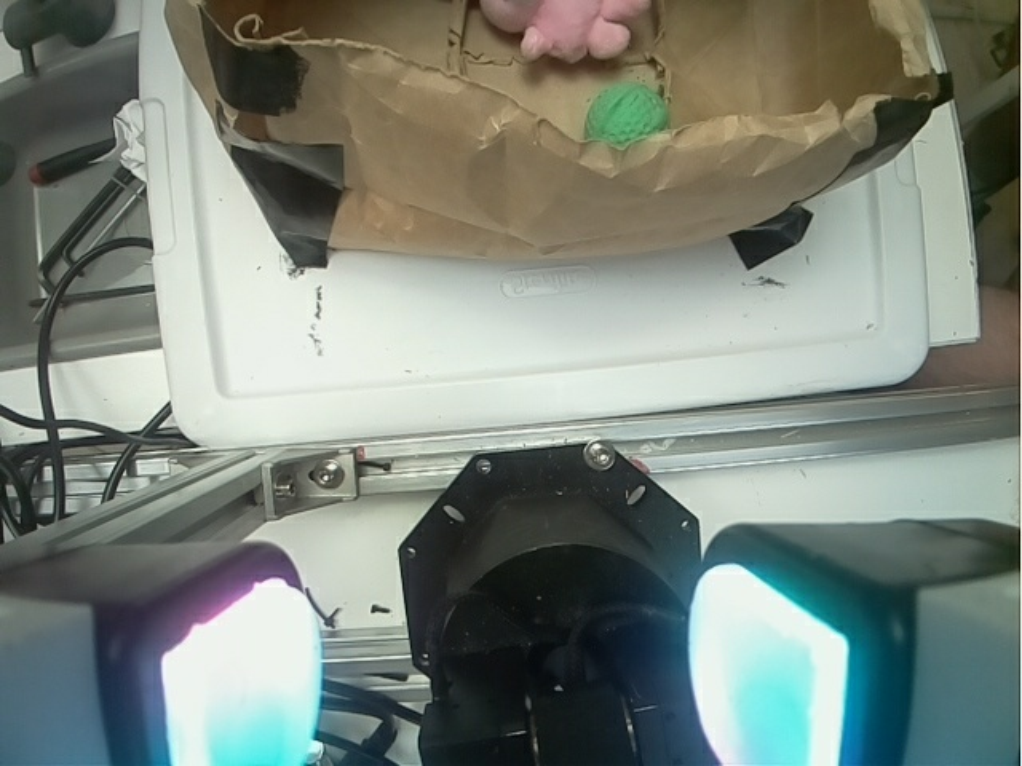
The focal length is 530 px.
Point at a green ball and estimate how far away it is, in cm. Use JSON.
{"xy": [625, 117], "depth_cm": 24.1}
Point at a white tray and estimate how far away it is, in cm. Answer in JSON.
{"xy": [561, 343], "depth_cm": 28.0}
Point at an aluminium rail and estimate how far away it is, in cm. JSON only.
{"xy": [767, 433], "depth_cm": 27.8}
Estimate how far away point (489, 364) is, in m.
0.28
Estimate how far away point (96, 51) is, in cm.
28.9
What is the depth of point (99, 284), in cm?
29.4
